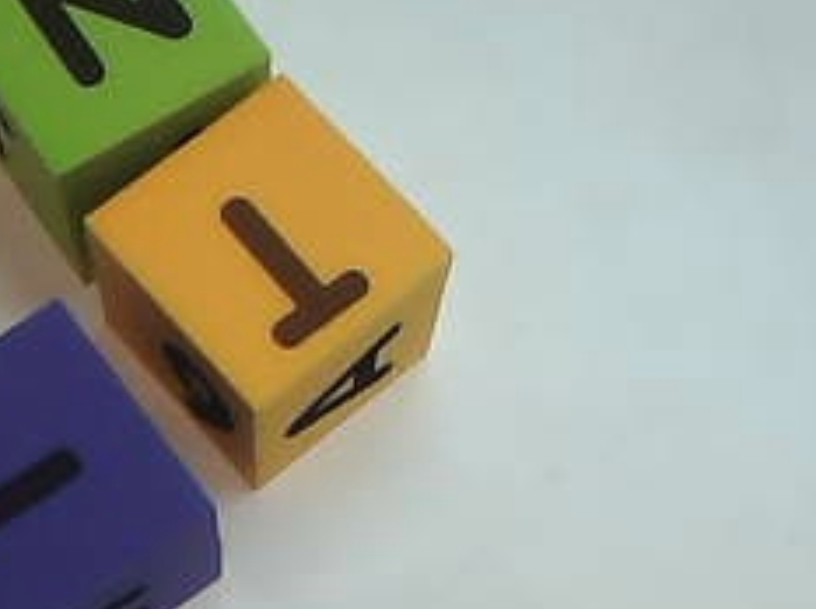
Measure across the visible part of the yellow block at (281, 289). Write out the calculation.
True size ≈ 6.3 cm
Opposite edges: (169, 154), (368, 393)
Size in the image = √((368 - 169)² + (393 - 154)²) = 311 px
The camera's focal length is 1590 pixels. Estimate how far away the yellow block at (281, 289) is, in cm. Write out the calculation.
Distance from the camera = focal length · true size / size in the image = 1590 · 6.3 / 311 = 32.2 cm
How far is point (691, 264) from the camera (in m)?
0.355
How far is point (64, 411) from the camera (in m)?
0.285
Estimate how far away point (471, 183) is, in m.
0.359
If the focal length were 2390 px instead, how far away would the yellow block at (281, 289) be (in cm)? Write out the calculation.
Distance from the camera = focal length · true size / size in the image = 2390 · 6.3 / 311 = 48.4 cm
